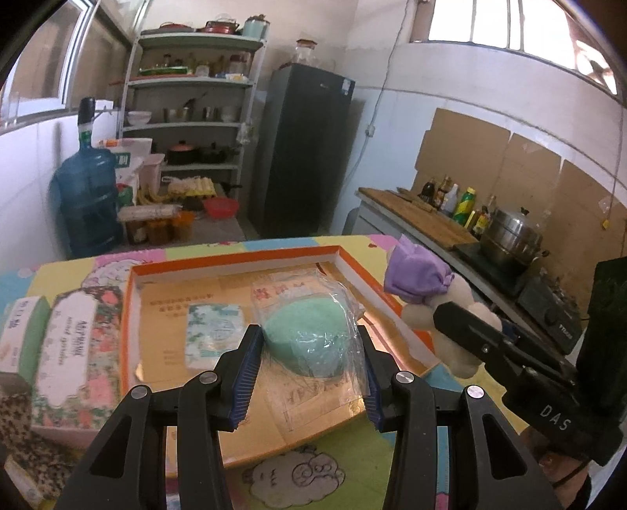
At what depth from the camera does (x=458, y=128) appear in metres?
1.067

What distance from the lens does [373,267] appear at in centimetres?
40.6

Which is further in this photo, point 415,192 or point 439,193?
point 415,192

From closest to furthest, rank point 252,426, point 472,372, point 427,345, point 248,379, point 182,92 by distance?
point 248,379, point 472,372, point 252,426, point 427,345, point 182,92

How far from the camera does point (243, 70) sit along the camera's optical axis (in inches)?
57.30

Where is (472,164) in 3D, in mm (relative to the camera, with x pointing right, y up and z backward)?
(926, 593, -1050)

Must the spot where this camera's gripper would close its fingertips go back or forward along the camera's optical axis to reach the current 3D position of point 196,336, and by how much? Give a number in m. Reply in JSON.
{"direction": "forward", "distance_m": 0.055}

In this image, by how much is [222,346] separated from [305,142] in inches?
71.79

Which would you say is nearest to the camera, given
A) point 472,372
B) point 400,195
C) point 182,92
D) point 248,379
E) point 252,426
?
point 248,379

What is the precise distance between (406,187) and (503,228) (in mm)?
966

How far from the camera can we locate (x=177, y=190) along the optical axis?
1118 mm

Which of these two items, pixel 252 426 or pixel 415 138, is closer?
pixel 252 426

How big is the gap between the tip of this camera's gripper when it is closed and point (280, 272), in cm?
20.6

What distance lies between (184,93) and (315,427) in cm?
221.8

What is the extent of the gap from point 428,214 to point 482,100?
2.788 ft

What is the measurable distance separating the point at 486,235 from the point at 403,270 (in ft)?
2.951

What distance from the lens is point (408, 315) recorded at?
0.143m

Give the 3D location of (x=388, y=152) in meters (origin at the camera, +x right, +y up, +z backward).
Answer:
(0.602, 0.881, -1.608)

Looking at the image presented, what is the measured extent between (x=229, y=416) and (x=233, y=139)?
2.215 meters

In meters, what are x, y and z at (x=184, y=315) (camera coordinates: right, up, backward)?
(-0.134, -0.050, -0.233)

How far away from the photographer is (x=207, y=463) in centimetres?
4.1

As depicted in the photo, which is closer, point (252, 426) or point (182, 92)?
point (252, 426)

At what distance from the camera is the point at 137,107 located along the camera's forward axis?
1244mm

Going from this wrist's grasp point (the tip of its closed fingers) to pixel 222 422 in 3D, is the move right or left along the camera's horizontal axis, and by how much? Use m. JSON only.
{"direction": "left", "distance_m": 0.027}

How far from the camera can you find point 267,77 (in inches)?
62.97

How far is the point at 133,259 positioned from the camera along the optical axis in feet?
0.936

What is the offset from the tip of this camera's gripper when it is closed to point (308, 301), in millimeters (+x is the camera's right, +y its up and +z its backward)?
(0, 20, 21)
